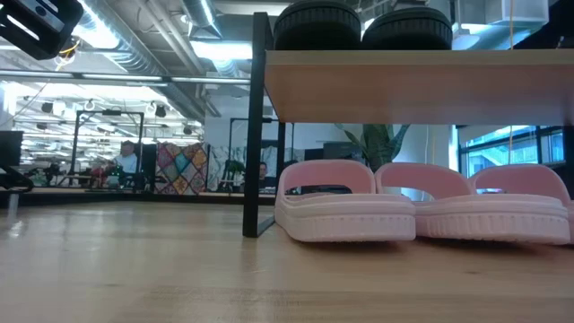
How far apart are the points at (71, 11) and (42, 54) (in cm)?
4.4
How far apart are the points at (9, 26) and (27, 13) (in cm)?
2.9
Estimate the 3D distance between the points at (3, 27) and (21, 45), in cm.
1.5
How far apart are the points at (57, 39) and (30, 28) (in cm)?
2.1
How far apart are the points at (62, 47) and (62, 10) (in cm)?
4.0
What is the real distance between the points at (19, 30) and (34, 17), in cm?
2.7
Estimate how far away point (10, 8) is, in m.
0.20
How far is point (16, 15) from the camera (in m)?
0.20
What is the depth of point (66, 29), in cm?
21.6
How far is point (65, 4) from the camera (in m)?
0.23
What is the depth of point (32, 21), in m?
0.21
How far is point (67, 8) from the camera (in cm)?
22.8
